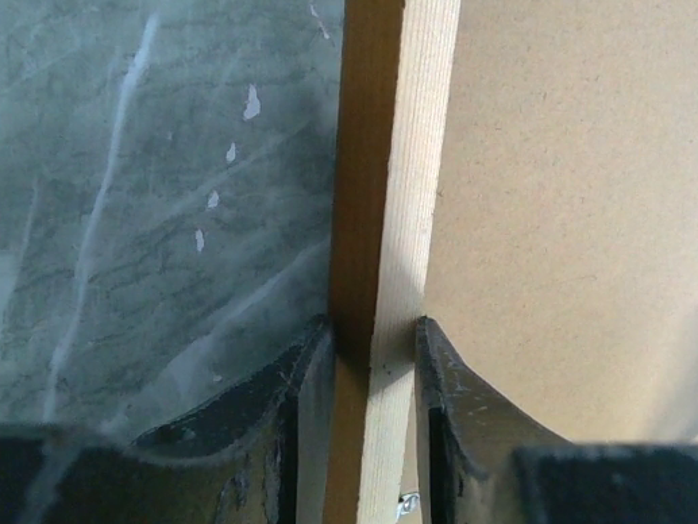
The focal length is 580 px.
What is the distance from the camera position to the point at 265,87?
0.399ft

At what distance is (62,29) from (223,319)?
0.217 ft

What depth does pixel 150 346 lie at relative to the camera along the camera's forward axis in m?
0.13

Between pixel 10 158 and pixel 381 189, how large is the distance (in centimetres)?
6.8

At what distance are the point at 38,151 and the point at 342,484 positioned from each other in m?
0.11

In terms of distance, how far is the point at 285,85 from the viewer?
4.86 inches

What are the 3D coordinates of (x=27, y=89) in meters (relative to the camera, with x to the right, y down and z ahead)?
(-0.053, -0.028, 0.100)

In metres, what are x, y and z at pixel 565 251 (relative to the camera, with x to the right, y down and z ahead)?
(0.073, -0.003, 0.190)

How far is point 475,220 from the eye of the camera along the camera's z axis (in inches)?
6.33

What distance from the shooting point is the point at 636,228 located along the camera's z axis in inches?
8.33

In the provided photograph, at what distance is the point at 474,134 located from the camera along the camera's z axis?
0.15 meters

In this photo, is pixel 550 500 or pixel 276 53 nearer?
pixel 550 500

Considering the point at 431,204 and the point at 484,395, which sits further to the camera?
the point at 431,204

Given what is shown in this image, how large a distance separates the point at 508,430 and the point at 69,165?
87 mm

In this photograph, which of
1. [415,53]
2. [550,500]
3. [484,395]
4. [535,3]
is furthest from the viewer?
[535,3]

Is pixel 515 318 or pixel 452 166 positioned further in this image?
pixel 515 318

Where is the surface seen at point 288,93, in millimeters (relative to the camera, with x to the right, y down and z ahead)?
(-13, -36, 125)

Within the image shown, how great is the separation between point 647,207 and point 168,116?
17.7cm

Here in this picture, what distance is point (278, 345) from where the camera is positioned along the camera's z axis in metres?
0.15

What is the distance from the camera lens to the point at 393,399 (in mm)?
151

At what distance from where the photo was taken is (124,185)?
114mm

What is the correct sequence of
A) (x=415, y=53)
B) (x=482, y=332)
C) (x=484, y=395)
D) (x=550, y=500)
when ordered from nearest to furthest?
(x=550, y=500) → (x=484, y=395) → (x=415, y=53) → (x=482, y=332)

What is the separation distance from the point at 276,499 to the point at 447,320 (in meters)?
0.10
